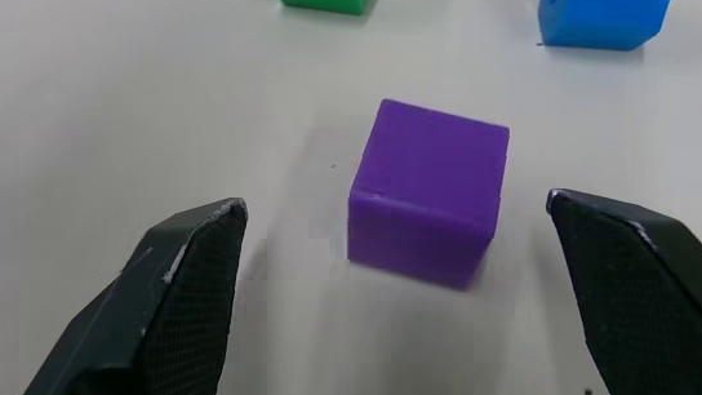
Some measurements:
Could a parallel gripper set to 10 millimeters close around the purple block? no
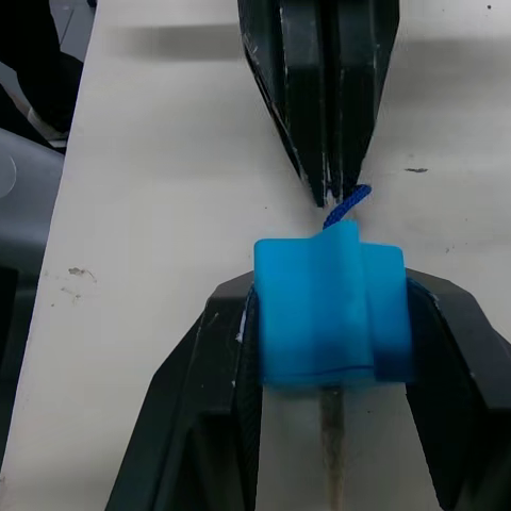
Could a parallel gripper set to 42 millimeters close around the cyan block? yes
